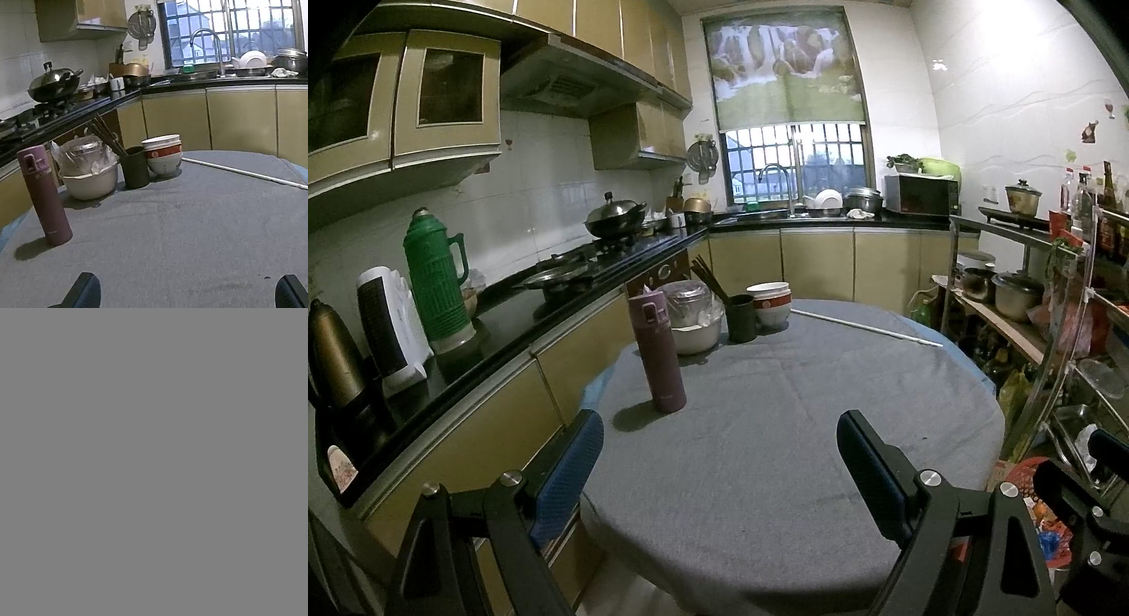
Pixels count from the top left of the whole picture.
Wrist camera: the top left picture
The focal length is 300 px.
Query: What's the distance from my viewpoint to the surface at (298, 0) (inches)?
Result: 73.8in
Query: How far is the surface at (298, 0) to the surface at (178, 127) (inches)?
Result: 55.6in
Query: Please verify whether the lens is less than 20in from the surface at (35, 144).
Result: Nope
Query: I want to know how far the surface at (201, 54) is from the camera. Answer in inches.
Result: 96.6in
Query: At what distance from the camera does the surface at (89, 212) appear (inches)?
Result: 29.3in
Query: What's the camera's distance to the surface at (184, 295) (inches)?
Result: 16.4in
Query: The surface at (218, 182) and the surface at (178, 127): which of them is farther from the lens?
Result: The surface at (178, 127)
